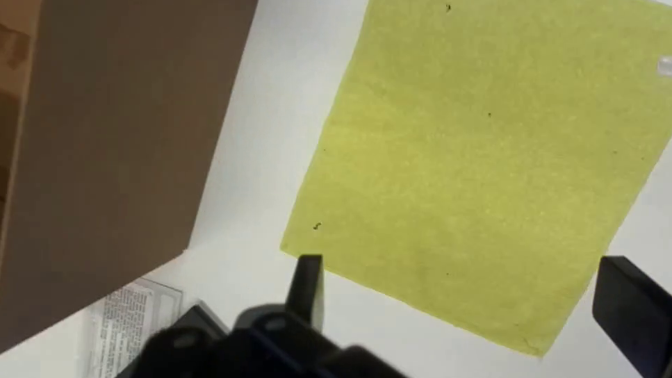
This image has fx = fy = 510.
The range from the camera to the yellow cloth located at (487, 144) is 50.7 cm.
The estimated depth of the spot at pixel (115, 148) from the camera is 42.0 cm.
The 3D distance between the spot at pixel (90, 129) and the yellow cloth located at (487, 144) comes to 35.3 cm.
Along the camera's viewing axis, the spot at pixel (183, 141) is 52.3 cm out.
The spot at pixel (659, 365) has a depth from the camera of 12.3 cm.
